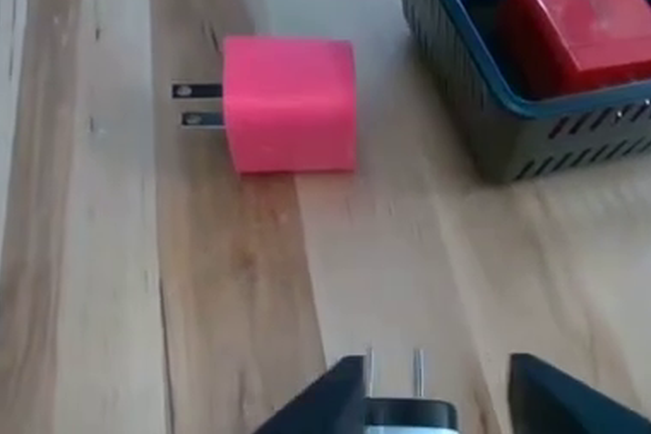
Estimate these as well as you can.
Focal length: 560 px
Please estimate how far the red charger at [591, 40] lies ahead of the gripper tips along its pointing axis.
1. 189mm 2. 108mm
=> 2
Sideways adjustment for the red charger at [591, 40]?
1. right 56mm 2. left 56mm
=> 1
